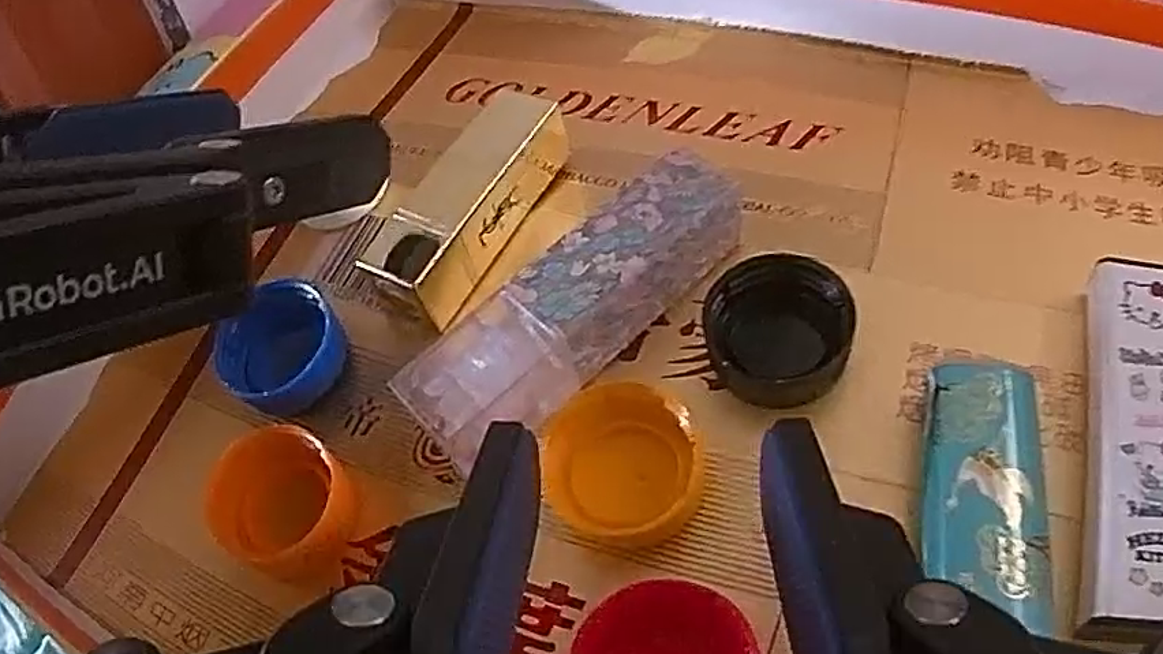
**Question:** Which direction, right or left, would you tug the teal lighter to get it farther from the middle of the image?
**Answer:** right

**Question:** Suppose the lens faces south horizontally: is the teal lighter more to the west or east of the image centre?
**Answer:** west

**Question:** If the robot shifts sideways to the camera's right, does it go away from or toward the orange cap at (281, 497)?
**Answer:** away from

